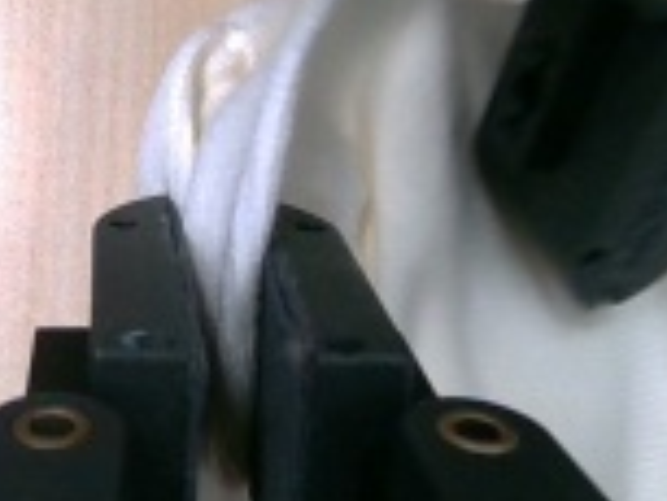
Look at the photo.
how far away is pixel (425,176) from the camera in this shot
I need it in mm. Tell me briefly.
Pixel (425,176) has a depth from the camera of 118 mm.
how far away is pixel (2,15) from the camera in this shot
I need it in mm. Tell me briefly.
Pixel (2,15) has a depth from the camera of 139 mm.
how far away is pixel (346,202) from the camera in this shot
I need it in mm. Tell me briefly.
Pixel (346,202) has a depth from the camera of 113 mm.
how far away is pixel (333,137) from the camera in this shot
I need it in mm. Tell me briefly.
Pixel (333,137) has a depth from the camera of 111 mm.
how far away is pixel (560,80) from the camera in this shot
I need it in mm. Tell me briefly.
Pixel (560,80) has a depth from the camera of 112 mm.
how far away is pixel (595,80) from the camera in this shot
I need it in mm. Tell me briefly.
Pixel (595,80) has a depth from the camera of 111 mm.
